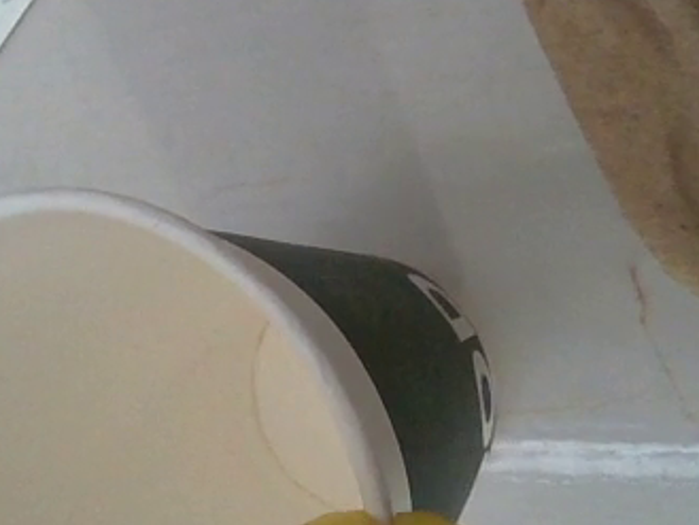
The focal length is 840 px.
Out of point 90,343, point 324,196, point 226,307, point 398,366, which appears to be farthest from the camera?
point 324,196

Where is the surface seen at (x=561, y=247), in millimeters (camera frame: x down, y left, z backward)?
(-3, -47, -182)

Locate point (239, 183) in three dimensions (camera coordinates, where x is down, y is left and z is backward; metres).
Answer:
(-0.020, 0.027, -0.209)

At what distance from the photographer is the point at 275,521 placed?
175mm

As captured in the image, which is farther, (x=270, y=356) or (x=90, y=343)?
(x=270, y=356)

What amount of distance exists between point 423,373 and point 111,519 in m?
0.067

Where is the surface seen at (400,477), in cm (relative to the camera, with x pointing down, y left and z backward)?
(2.5, -0.6, -9.6)

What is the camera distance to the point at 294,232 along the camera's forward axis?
0.674 ft

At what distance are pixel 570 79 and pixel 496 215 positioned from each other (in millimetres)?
88

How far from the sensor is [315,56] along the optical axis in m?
0.195

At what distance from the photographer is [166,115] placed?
0.697ft

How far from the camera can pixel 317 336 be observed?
93 millimetres

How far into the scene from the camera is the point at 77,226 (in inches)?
4.39

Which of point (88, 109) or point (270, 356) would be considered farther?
point (88, 109)

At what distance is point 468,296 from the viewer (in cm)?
19.2

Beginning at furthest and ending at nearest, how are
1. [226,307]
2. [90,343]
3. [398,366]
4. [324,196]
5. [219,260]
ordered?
[324,196]
[226,307]
[90,343]
[398,366]
[219,260]

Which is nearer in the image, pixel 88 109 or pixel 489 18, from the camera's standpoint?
pixel 489 18

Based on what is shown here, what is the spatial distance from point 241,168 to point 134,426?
0.242ft

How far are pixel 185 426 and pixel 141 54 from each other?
0.320 ft

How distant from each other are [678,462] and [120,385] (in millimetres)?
120

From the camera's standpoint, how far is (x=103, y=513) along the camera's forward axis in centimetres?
15.2

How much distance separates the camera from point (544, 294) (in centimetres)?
18.6

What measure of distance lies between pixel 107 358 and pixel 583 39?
98 mm
